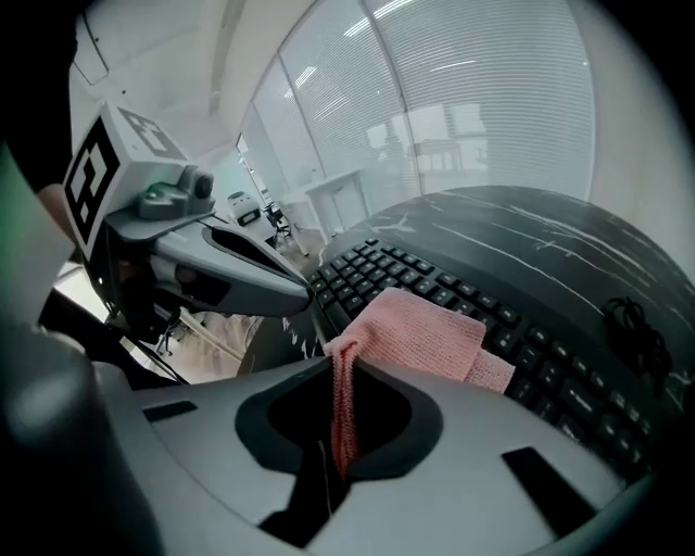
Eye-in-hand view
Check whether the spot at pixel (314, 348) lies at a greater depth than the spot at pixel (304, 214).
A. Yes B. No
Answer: B
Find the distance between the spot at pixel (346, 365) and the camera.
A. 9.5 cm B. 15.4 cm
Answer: A
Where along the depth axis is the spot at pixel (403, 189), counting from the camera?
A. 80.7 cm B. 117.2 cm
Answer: B
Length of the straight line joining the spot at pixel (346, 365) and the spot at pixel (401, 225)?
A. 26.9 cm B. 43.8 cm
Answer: A
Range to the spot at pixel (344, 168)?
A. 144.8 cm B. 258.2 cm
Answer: A
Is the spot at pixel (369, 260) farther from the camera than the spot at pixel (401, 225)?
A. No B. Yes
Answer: A
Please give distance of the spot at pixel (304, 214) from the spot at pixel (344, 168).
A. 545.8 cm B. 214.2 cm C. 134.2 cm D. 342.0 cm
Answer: C
